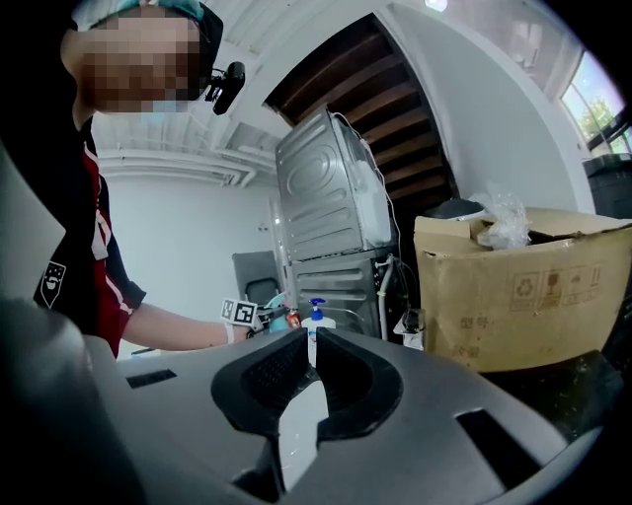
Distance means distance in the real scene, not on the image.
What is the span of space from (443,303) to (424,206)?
2.14m

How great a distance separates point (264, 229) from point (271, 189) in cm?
81.9

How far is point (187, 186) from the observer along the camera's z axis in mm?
1597

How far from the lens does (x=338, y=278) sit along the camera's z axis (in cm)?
69.7

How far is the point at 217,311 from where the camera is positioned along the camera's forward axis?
1684 millimetres

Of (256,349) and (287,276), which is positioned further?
(287,276)

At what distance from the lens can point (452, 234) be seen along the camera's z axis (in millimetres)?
522

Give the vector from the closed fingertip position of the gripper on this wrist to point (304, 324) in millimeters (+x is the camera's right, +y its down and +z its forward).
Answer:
(-22, 147, 273)

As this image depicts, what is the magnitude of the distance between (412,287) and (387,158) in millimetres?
1403

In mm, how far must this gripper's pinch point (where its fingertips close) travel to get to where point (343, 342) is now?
35

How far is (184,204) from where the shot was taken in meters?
1.56

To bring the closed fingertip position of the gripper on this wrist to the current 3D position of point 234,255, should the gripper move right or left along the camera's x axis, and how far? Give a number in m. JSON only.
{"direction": "left", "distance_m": 1.071}

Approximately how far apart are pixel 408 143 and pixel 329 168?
1336 millimetres

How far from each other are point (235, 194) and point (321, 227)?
205.3 cm

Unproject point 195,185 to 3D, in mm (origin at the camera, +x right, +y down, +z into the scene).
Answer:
(-1711, -932, 1679)

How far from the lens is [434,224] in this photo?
57.7cm

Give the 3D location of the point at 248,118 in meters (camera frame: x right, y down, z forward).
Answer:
(-0.691, -1.368, 1.156)

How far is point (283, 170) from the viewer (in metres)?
0.89

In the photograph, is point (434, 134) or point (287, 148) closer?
point (287, 148)

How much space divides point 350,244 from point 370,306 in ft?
0.94

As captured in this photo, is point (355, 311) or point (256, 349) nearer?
point (256, 349)

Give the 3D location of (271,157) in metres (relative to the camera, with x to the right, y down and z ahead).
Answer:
(-0.603, -1.281, 1.788)

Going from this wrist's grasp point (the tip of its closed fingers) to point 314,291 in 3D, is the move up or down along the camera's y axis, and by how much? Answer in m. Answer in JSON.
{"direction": "down", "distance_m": 0.169}

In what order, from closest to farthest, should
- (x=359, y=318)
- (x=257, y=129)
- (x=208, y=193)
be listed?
1. (x=359, y=318)
2. (x=257, y=129)
3. (x=208, y=193)

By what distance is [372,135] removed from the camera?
50.26 inches

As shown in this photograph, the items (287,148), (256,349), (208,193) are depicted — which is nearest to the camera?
(256,349)

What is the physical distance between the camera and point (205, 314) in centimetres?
157.0
